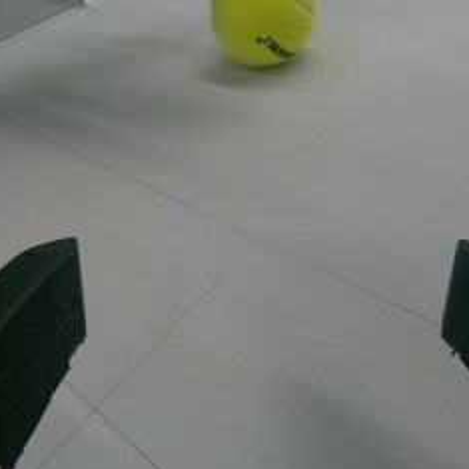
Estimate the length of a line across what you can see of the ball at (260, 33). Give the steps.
Physical span ≈ 6.0 cm
Edge pixels: (214, 33), (310, 33)
Apparent span = 310 - 214 = 96 px
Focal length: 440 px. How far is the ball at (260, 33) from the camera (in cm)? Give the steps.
Distance from the camera = focal length * physical span / apparent span = 440 * 6.0 / 96 = 27.5 cm
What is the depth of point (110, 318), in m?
0.17
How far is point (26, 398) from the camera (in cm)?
7.2
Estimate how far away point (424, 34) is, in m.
0.30
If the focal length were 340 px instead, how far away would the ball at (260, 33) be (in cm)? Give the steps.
Distance from the camera = focal length * physical span / apparent span = 340 * 6.0 / 96 = 21.2 cm
